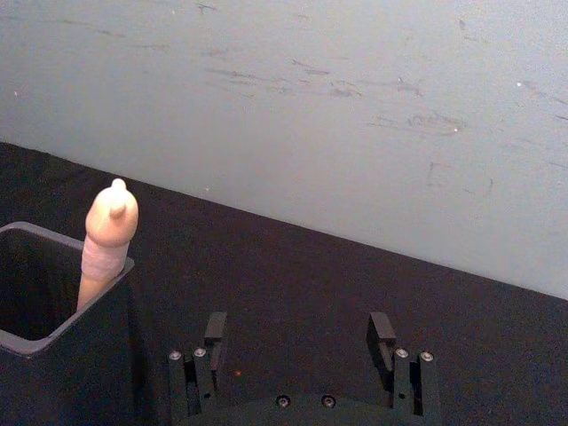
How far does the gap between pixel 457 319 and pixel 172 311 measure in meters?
0.263

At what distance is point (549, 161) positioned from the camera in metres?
0.337

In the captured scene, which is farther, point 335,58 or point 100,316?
point 335,58

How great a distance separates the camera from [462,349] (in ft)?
0.997

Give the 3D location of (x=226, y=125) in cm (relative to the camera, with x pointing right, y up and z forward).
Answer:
(-6.5, 10.2, 40.6)

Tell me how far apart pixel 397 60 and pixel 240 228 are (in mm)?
237

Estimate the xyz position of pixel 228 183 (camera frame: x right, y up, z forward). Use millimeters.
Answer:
(-68, 38, 440)

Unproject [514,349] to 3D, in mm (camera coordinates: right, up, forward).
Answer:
(210, -123, 313)

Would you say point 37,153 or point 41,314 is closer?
point 41,314

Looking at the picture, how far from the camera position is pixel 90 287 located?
13.5 cm

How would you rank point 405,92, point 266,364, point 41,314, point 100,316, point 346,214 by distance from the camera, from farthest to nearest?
point 346,214
point 405,92
point 266,364
point 41,314
point 100,316

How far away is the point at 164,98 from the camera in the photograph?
0.410 metres

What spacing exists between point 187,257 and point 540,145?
1.179 feet

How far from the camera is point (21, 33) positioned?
16.51 inches

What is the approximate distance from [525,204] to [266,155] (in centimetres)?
28.3

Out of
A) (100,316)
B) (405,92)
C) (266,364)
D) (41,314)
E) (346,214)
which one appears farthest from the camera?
(346,214)

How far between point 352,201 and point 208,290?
0.195 m

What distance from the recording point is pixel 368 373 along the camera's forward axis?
0.272 m

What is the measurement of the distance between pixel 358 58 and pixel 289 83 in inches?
2.91

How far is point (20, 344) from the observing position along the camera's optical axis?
109 mm

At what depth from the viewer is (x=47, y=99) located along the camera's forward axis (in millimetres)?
453

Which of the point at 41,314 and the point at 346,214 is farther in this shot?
the point at 346,214

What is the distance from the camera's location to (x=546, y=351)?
1.037 ft
